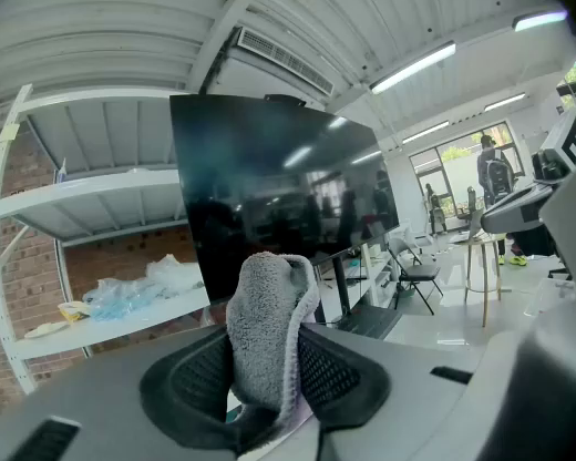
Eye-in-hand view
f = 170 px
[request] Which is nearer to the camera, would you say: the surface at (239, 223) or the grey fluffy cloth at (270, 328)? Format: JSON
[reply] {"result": "grey fluffy cloth at (270, 328)"}
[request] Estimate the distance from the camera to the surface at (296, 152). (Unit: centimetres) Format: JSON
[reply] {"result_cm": 64.0}
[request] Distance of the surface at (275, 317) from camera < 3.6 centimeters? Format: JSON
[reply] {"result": false}
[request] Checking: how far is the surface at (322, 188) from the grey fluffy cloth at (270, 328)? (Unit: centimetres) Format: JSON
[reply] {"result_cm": 67.4}
